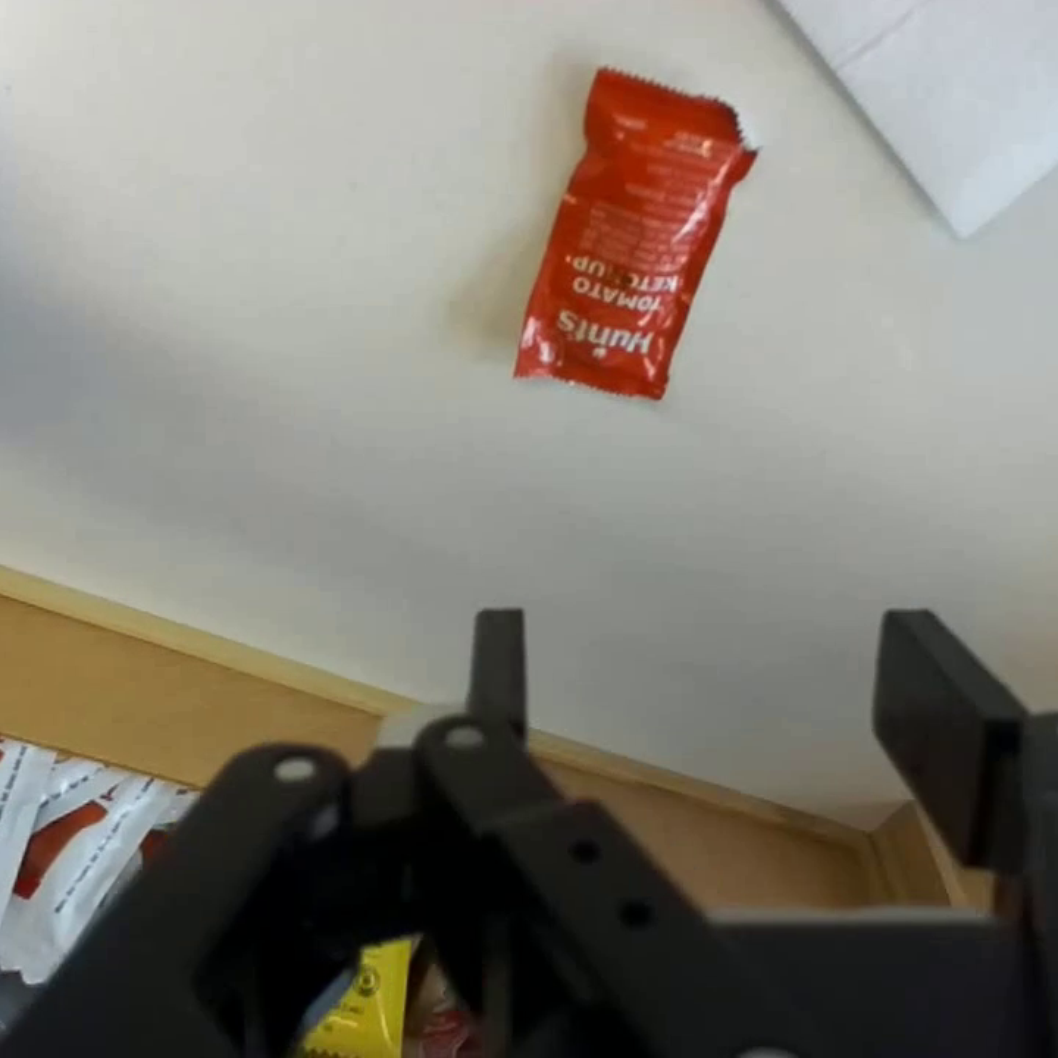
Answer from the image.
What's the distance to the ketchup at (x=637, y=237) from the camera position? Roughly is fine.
22 cm
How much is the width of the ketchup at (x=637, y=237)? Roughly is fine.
3 cm
